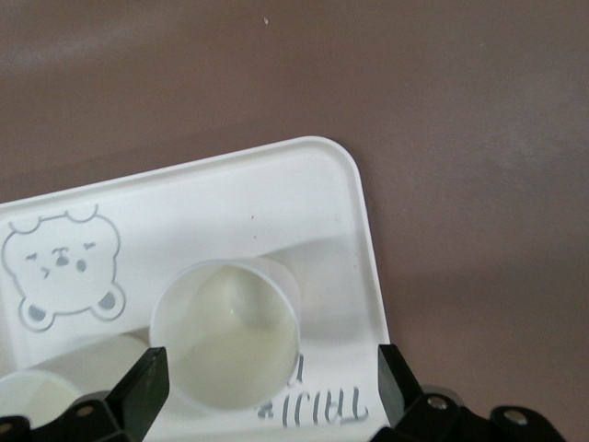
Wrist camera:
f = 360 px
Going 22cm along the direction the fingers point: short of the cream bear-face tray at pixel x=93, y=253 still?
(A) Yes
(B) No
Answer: B
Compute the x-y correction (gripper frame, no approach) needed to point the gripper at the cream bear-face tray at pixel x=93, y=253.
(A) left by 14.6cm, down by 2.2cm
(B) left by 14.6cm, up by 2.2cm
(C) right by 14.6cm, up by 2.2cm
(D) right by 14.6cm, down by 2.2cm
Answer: B
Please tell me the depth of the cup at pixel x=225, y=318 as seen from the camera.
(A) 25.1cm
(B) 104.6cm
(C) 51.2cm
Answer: A
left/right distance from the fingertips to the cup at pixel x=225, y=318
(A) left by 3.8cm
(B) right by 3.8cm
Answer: A
